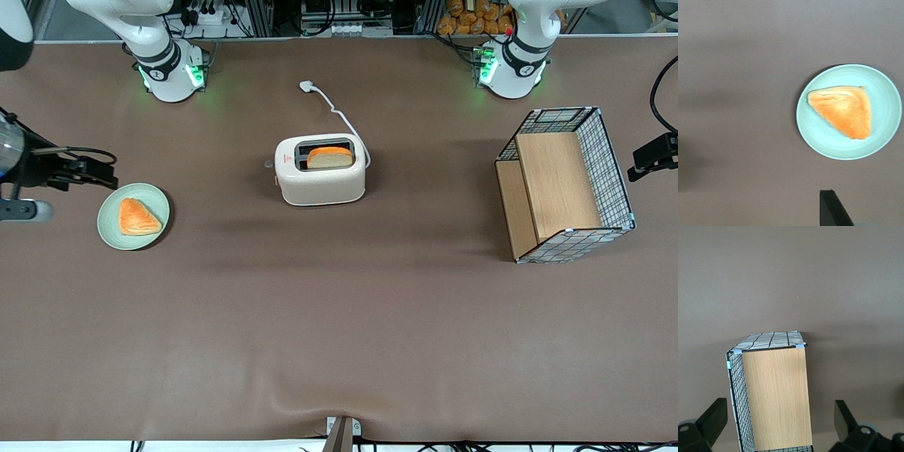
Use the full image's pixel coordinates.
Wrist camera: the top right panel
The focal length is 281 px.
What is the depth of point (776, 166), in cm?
61.3
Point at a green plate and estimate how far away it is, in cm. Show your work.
Pixel: (885, 128)
Endpoints: (796, 112), (902, 112)
Size in the image = 902 − 796 = 106 px
Physical size ≈ 20.3 cm
Distance = focal length × physical size ÷ size in the image = 281 × 20.3 ÷ 106 = 53.8 cm
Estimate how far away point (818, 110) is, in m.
0.540
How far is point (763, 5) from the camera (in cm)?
51.8
